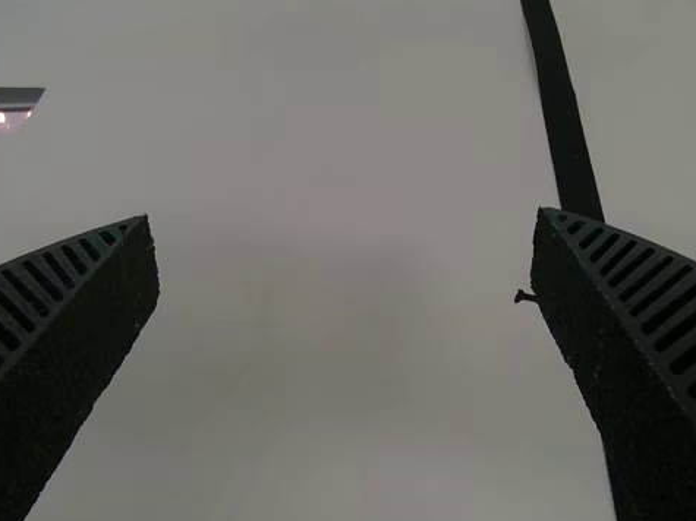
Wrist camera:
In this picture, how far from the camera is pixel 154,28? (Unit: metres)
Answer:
0.459 metres
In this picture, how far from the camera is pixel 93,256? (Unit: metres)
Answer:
0.106 metres
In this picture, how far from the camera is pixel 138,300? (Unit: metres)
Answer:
0.114 metres
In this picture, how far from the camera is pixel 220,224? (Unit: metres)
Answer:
0.342 metres
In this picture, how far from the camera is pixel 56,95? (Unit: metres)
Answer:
0.416 metres
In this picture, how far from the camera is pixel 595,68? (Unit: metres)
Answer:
0.405 metres
